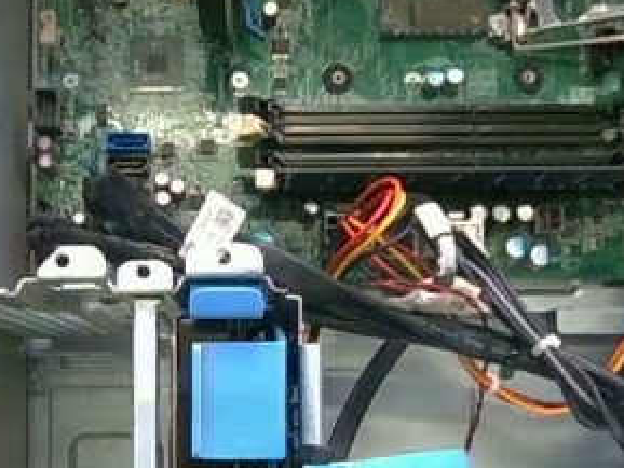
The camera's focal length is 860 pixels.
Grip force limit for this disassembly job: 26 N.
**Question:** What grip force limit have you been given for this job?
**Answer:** The grip force limit is 26 N.

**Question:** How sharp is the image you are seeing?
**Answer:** Slightly blurry and low resolution.

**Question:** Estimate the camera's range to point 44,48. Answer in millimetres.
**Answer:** The distance between the lens and point 44,48 is 341 mm.

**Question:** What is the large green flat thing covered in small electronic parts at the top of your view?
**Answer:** It is a computer motherboard.

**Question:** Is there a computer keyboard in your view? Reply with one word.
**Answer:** No

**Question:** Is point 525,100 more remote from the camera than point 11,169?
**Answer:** Yep.

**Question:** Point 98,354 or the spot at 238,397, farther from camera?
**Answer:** Out of point 98,354 and the spot at 238,397, the one further from the camera is point 98,354.

